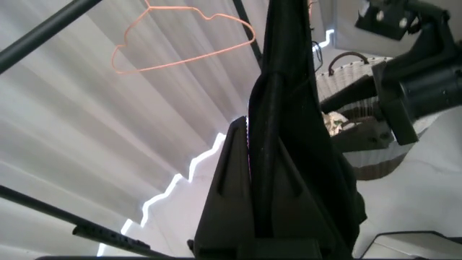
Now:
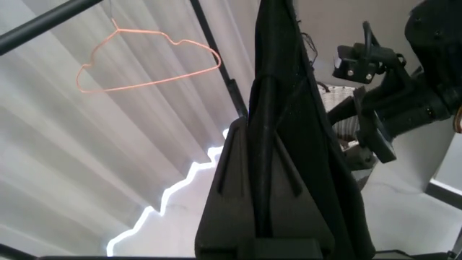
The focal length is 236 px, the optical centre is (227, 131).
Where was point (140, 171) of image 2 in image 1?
[171, 144]
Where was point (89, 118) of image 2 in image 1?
[123, 94]
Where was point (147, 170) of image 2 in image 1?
[178, 142]
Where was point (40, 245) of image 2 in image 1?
[89, 208]
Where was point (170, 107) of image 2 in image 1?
[198, 81]
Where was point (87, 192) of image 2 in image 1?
[125, 163]
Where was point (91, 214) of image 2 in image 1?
[129, 182]
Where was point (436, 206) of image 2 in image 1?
out of view
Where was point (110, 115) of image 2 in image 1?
[141, 90]
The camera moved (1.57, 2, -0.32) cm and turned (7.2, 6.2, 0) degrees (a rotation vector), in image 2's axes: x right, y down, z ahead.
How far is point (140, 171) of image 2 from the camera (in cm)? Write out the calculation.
Match in image 1: (171, 144)
Lens distortion: small
Corrected for the turn = (171, 144) rotated by (-7.2, -6.2, 0) degrees = (142, 175)
Disparity in y = 175 - 171 = 4 px, too small to triangulate
Estimated depth ≈ 130.6 cm
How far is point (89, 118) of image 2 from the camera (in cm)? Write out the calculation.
Match in image 1: (123, 94)
Lens distortion: small
Corrected for the turn = (123, 94) rotated by (-7.2, -6.2, 0) degrees = (92, 123)
Disparity in y = 123 - 118 = 5 px, too small to triangulate
Estimated depth ≈ 102.9 cm
